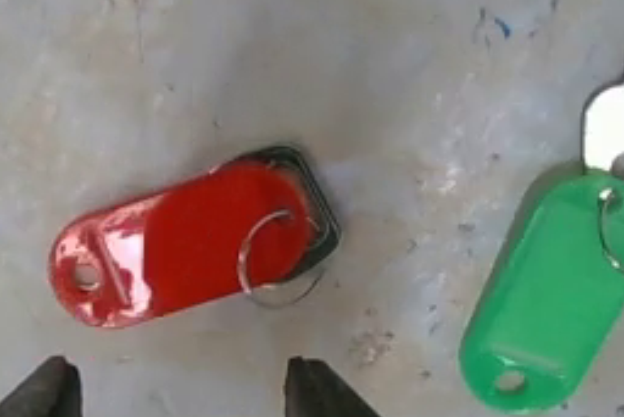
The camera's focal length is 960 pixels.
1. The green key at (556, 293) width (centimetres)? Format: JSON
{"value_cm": 2.3}
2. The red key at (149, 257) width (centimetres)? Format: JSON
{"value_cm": 2.1}
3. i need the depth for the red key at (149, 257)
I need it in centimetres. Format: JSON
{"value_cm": 17.2}
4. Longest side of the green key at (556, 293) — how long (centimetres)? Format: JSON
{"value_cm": 4.8}
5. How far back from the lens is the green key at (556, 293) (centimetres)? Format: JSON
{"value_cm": 16.7}
